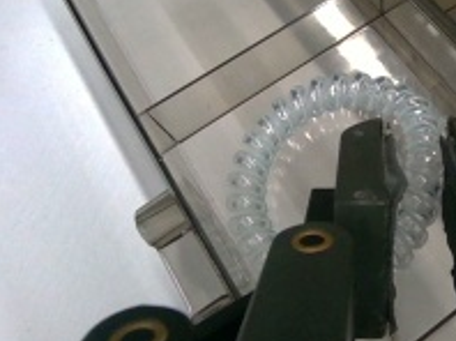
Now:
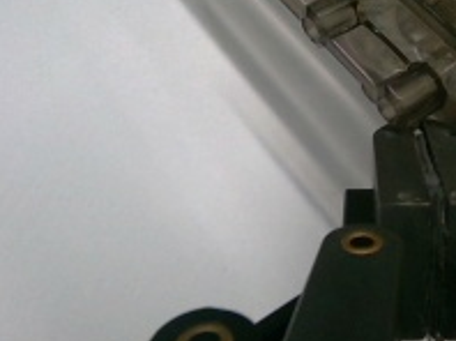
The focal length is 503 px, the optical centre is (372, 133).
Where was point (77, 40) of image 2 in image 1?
[158, 32]
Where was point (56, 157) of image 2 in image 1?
[144, 147]
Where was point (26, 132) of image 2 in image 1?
[116, 121]
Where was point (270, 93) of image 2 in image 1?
hidden
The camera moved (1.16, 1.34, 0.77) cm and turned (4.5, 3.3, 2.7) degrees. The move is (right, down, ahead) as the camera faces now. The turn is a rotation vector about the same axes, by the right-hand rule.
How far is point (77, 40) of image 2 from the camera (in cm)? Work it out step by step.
Match in image 1: (158, 32)
Lens distortion: small
Corrected for the turn = (158, 32) rotated by (-4.5, -3.3, -2.7) degrees = (122, 81)
Disparity in x = 122 - 77 = 45 px
Pixels from centre = 122 - 372 = -250 px
Depth = (focal length * move right - pixels from centre * move ahead) / disparity = (503 * 1.16 - (-250) * 0.77) / 45 = (583.48 - (-192.5)) / 45 = 775.98 / 45 = 17.2 cm
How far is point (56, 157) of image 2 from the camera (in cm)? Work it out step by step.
Match in image 1: (144, 147)
Lens distortion: small
Corrected for the turn = (144, 147) rotated by (-4.5, -3.3, -2.7) degrees = (108, 200)
Disparity in x = 108 - 56 = 52 px
Pixels from centre = 108 - 372 = -264 px
Depth = (focal length * move right - pixels from centre * move ahead) / disparity = (503 * 1.16 - (-264) * 0.77) / 52 = (583.48 - (-203.28)) / 52 = 786.76 / 52 = 15.1 cm
